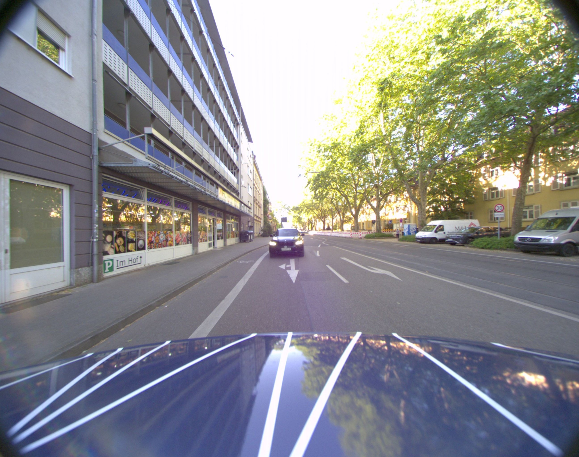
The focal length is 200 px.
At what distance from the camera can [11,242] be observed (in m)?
3.89

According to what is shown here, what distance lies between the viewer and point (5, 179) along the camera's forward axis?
12.1ft

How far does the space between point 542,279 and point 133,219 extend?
30.1 metres

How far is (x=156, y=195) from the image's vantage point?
826 centimetres

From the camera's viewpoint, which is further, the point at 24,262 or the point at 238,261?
the point at 238,261

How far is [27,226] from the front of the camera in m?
4.11

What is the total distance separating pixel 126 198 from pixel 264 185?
166 ft

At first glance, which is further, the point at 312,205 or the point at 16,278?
the point at 312,205

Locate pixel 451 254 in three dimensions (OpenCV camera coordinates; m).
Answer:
(9.66, 1.41, 12.17)

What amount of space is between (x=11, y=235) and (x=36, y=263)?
0.71 m

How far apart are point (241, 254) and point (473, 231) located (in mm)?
20247

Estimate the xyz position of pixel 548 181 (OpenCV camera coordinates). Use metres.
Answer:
(27.02, -5.19, 21.34)

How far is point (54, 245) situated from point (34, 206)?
0.89 metres

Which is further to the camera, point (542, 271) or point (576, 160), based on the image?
point (576, 160)

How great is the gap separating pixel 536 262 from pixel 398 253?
225 inches

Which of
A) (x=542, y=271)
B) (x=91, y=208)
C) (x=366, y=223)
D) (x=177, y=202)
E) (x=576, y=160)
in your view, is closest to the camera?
(x=91, y=208)

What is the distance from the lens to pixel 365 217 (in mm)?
67047

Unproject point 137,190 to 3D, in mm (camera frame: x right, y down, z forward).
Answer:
(-5631, -1459, 7450)

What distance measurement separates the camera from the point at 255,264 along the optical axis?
10318mm

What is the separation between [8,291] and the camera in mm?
3791

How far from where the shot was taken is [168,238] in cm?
919

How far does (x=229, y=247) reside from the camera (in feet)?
57.8

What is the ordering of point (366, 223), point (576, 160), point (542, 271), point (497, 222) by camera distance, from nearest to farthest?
point (542, 271) → point (576, 160) → point (497, 222) → point (366, 223)
